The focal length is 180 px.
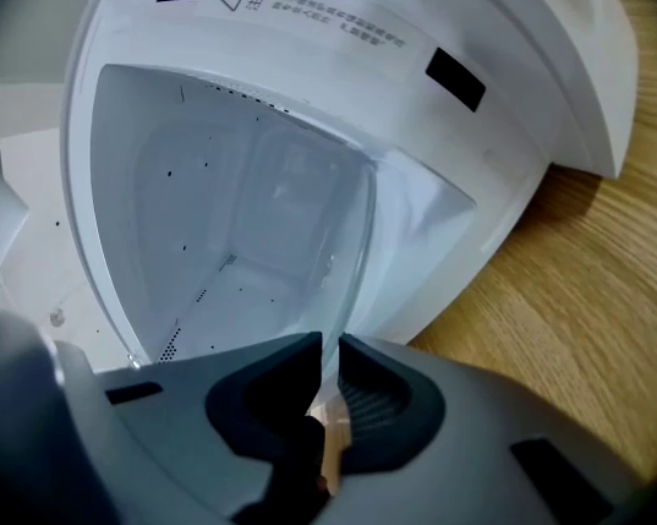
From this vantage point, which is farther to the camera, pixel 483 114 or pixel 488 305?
pixel 488 305

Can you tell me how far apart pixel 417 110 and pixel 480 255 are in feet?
0.231

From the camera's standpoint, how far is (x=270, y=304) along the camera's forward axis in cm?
33.7

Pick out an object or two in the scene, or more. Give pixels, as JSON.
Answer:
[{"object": "microwave", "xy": [521, 82]}, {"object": "clear glass plate", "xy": [356, 249]}]

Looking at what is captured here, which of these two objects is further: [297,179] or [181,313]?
[297,179]

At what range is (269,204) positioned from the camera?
0.301 meters

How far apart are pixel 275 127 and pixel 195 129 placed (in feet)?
0.437

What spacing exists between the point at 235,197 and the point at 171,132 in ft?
0.602

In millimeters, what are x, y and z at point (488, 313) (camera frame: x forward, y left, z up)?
(86, -92, -32)

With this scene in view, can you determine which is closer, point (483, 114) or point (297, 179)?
point (483, 114)

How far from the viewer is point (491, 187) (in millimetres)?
55

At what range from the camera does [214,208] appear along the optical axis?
0.246 metres

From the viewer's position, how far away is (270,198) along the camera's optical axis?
29.5 centimetres

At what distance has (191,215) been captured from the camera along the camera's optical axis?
20.0 cm

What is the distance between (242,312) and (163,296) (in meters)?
0.135

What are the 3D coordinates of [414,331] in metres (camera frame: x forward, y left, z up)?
(0.107, -0.053, -0.043)

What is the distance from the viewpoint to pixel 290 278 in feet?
1.257

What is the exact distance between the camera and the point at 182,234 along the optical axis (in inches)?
7.74
